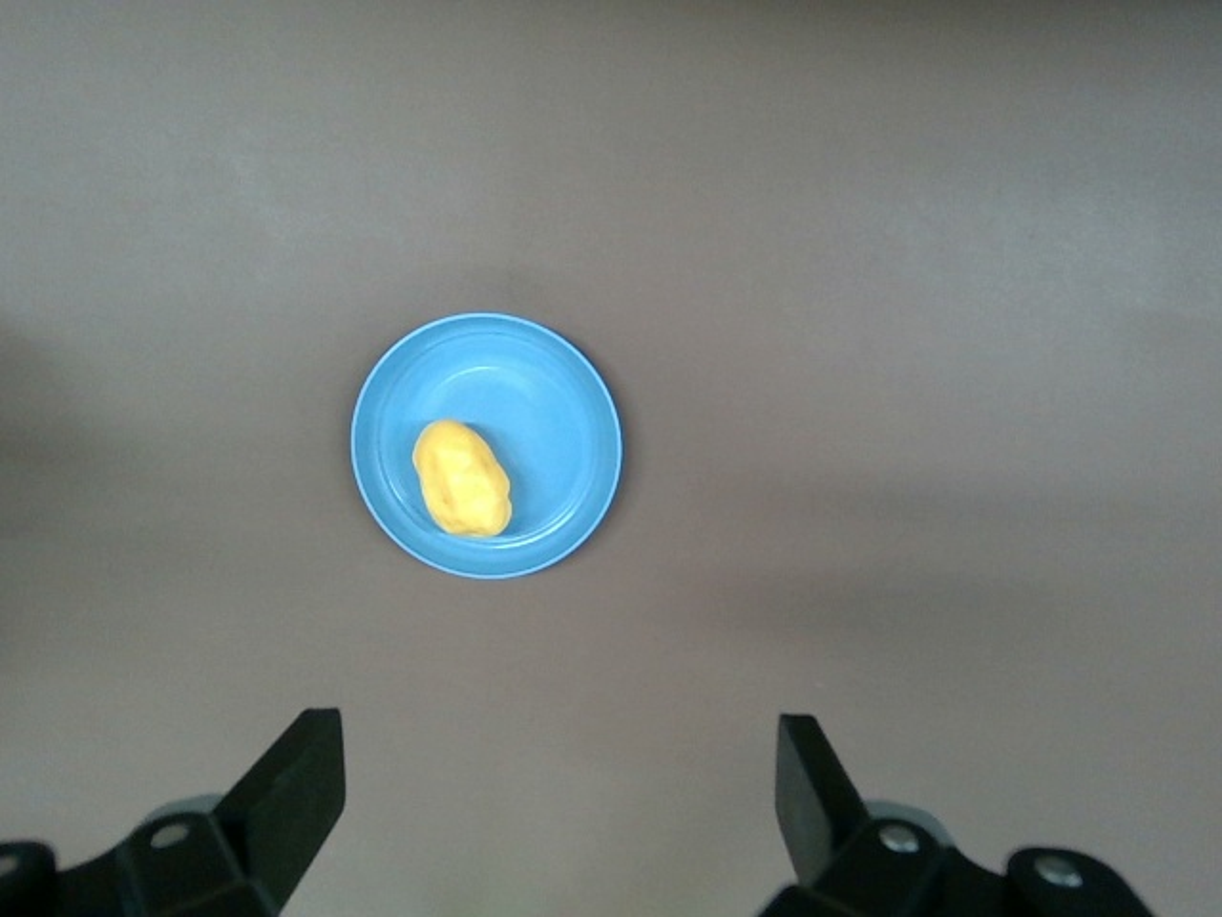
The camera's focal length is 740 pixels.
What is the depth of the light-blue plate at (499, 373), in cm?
54.7
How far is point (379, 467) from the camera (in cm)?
55.7
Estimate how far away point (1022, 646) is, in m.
0.591
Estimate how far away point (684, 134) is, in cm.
52.6
